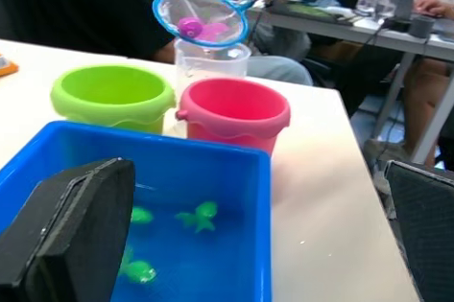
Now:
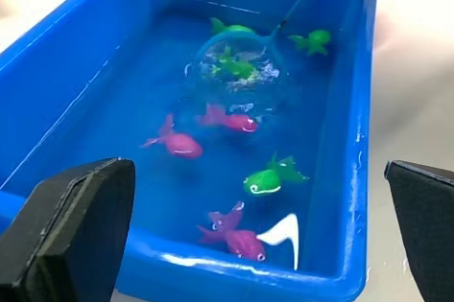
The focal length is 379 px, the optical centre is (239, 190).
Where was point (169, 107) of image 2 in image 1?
hidden
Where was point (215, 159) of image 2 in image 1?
out of view
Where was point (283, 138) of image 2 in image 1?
out of view
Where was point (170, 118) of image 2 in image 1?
out of view
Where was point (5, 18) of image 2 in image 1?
out of view
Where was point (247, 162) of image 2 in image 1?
out of view
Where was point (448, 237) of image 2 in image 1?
on the gripper
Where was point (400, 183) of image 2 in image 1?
on the gripper
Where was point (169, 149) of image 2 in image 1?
out of view
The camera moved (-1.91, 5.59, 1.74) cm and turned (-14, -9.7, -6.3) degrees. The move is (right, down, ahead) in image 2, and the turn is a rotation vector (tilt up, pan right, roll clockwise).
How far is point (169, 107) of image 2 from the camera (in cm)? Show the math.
In image 1: hidden, so can't triangulate
Depth ≈ 26.4 cm
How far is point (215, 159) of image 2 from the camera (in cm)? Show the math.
In image 1: out of view, so can't triangulate
Depth ≈ 23.7 cm
